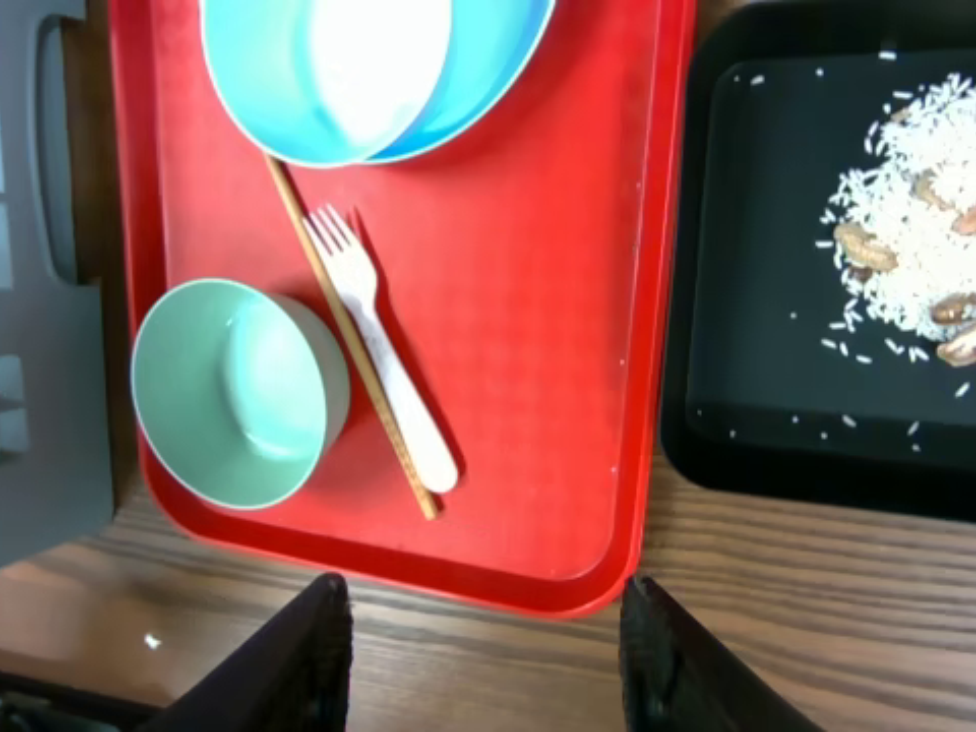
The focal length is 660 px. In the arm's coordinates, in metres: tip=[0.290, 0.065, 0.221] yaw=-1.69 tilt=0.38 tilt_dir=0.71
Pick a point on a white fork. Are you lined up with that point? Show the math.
White fork: at (348, 263)
Going straight down, the gripper lands at: (623, 356)
Offset right in the picture ≈ -0.140 m
Offset up in the picture ≈ 0.043 m
Picture right, in the arm's axes = (cos(yaw), sin(yaw)) = (cos(-1.69), sin(-1.69)) = (-0.119, -0.993)
Picture up, in the arm's axes = (-sin(yaw), cos(yaw)) = (0.993, -0.119)
Move = offset right * picture right + offset up * picture up = -0.140 * (-0.119, -0.993) + 0.043 * (0.993, -0.119) = (0.059, 0.134) m
Goal = tip + move = (0.290, 0.065) + (0.059, 0.134) = (0.349, 0.199) m
Length of the move = sqrt(0.059^2 + 0.134^2) = 0.146 m
Lined up (within 0.02 m)? 0.146 >= 0.02, so no
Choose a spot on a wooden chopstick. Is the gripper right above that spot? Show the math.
Wooden chopstick: at (352, 338)
Going straight down, the gripper lands at: (623, 356)
Offset right in the picture ≈ -0.138 m
Offset up in the picture ≈ 0.004 m
Picture right, in the arm's axes = (cos(yaw), sin(yaw)) = (cos(-1.69), sin(-1.69)) = (-0.119, -0.993)
Picture up, in the arm's axes = (-sin(yaw), cos(yaw)) = (0.993, -0.119)
Move = offset right * picture right + offset up * picture up = -0.138 * (-0.119, -0.993) + 0.004 * (0.993, -0.119) = (0.020, 0.137) m
Goal = tip + move = (0.290, 0.065) + (0.020, 0.137) = (0.310, 0.202) m
Length of the move = sqrt(0.020^2 + 0.137^2) = 0.138 m
Lined up (within 0.02 m)? 0.138 >= 0.02, so no
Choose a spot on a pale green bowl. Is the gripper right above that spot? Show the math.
Pale green bowl: at (238, 377)
Going straight down, the gripper lands at: (623, 356)
Offset right in the picture ≈ -0.218 m
Offset up in the picture ≈ -0.023 m
Picture right, in the arm's axes = (cos(yaw), sin(yaw)) = (cos(-1.69), sin(-1.69)) = (-0.119, -0.993)
Picture up, in the arm's axes = (-sin(yaw), cos(yaw)) = (0.993, -0.119)
Move = offset right * picture right + offset up * picture up = -0.218 * (-0.119, -0.993) + (-0.023) * (0.993, -0.119) = (0.003, 0.219) m
Goal = tip + move = (0.290, 0.065) + (0.003, 0.219) = (0.293, 0.284) m
Length of the move = sqrt(0.003^2 + 0.219^2) = 0.219 m
Lined up (within 0.02 m)? 0.219 >= 0.02, so no
